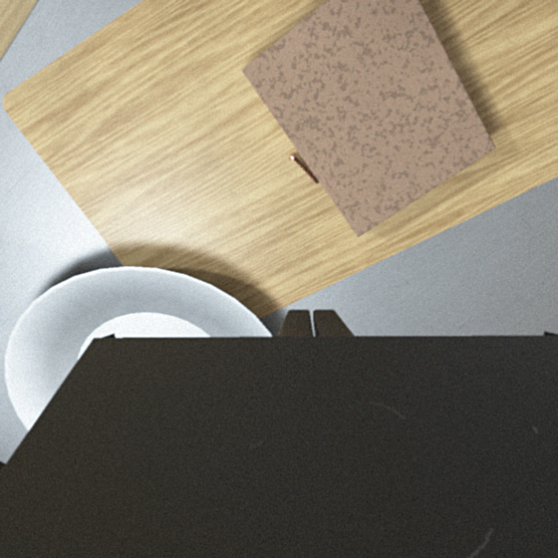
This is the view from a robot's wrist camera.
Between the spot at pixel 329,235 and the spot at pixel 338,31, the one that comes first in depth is the spot at pixel 338,31.
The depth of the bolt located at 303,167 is 327 millimeters.
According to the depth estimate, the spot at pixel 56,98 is 311 millimeters from the camera.
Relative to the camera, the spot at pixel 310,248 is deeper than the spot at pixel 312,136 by 56 millimeters.
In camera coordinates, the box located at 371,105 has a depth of 294 millimeters.
